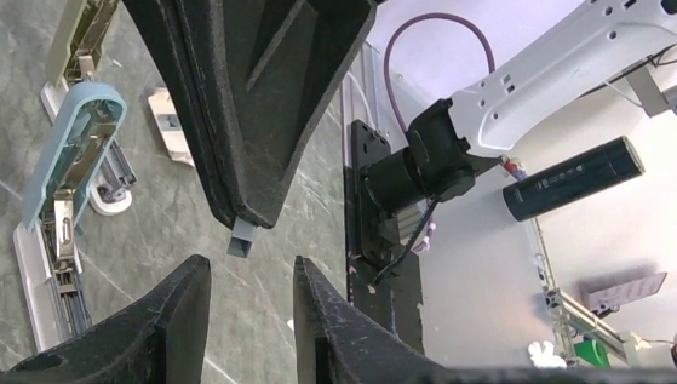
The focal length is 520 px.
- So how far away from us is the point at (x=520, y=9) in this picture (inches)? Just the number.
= 31.1
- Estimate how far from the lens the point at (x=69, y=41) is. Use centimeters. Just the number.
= 31.8
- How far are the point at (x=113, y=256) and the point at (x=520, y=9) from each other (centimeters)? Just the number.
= 68.0
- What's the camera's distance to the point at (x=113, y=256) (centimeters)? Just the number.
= 34.1
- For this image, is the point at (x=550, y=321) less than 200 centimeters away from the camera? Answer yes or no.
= yes
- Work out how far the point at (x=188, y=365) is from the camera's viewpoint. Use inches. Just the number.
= 4.3
